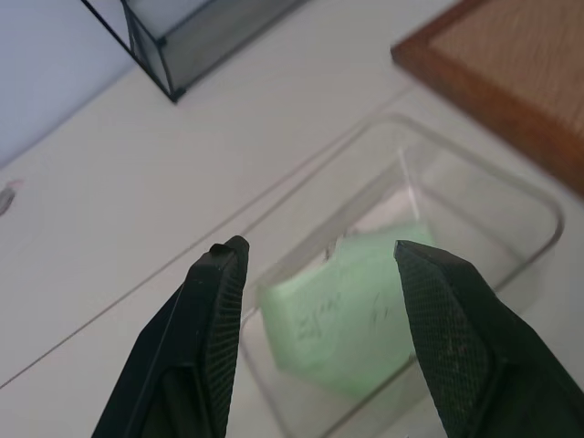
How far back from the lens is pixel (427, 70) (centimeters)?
About 24.0 centimeters.

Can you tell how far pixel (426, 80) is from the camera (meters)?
About 0.237 meters.

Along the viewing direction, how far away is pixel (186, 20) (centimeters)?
About 44.0 centimeters.

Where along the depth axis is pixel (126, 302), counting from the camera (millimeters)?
About 257 millimeters.

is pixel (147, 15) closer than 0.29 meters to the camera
No.

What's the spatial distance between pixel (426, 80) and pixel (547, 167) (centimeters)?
About 10.0 centimeters.

